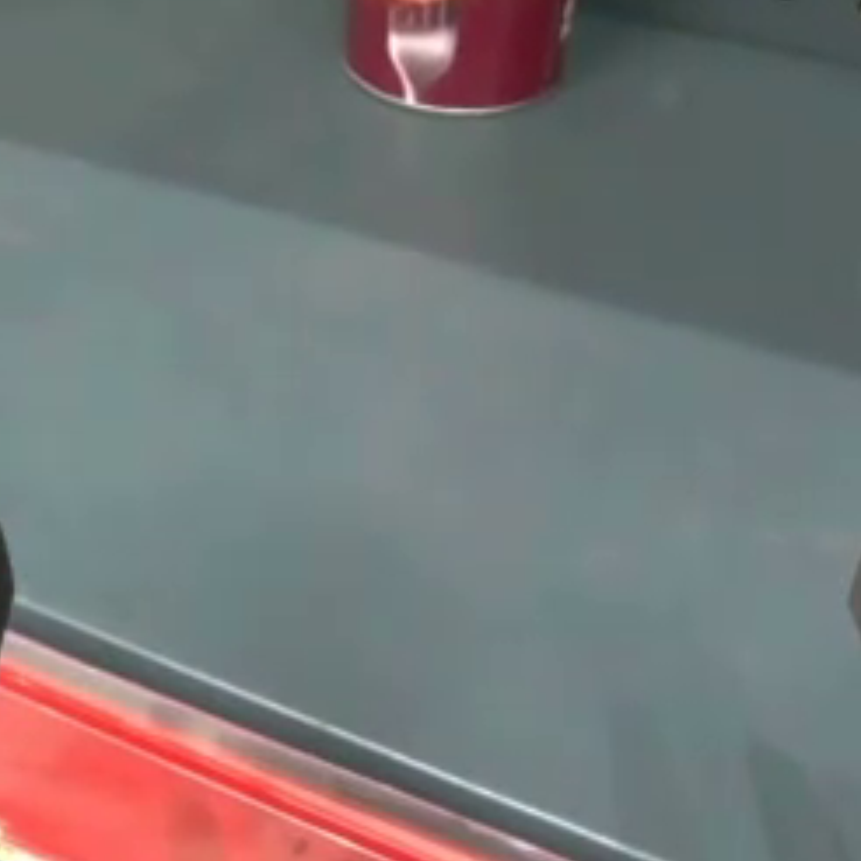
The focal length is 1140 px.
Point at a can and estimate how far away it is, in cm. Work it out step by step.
Pixel: (453, 29)
Edge pixels: (348, 42), (561, 42)
Size in pixels = 561 − 348 = 213 px
True size ≈ 6.2 cm
Distance = focal length × true size / size in pixels = 1140 × 6.2 / 213 = 33.2 cm
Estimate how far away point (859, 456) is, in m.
0.25
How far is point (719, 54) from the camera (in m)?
0.35
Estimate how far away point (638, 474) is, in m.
0.24
